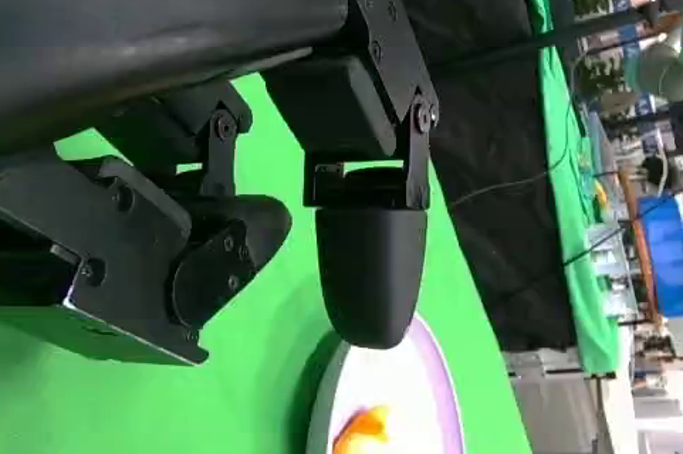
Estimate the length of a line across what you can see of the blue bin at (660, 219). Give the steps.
Actual size ~ 23.9 cm
Edge pixels: (658, 198), (682, 316)
Apparent size = sqrt((682 - 658)**2 + (316 - 198)**2) = 120 px
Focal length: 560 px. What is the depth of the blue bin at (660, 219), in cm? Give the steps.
Distance from the camera = focal length * actual size / apparent size = 560 * 23.9 / 120 = 111.5 cm
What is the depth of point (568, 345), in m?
1.099
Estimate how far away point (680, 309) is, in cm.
109.1
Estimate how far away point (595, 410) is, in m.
1.201
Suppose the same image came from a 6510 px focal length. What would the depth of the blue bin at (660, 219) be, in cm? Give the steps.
Distance from the camera = focal length * actual size / apparent size = 6510 * 23.9 / 120 = 1296.6 cm
